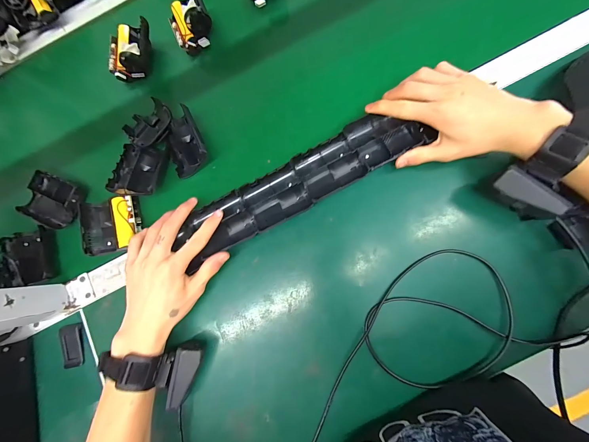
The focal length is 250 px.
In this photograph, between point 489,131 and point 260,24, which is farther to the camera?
point 260,24

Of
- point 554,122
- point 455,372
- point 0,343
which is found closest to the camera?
point 554,122

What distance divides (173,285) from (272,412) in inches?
7.71

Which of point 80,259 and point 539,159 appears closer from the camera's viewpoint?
point 539,159

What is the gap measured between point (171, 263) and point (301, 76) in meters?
0.358

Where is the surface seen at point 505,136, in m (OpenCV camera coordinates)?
(0.229, -0.092, 0.276)

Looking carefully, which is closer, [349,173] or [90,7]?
[349,173]

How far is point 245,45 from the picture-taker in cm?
40.9

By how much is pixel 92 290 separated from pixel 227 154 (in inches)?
10.76

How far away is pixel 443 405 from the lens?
0.889ft

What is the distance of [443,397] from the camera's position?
0.916 feet

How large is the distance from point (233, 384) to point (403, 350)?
21.6 cm

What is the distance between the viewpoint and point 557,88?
0.308 meters

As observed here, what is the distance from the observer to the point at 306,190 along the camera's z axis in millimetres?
337

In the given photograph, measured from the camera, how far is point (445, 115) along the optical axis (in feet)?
0.931

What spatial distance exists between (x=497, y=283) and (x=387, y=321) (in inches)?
5.44

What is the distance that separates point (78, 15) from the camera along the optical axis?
0.434m

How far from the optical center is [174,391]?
0.967 ft

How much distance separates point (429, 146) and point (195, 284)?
13.03 inches

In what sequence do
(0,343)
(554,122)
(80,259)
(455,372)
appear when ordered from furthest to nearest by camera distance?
(80,259), (0,343), (455,372), (554,122)

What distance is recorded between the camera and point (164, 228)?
1.018 ft

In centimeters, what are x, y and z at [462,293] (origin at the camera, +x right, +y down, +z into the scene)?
(20.7, 8.9, 31.4)

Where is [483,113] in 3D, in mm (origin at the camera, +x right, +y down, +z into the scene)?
(205, -116, 275)
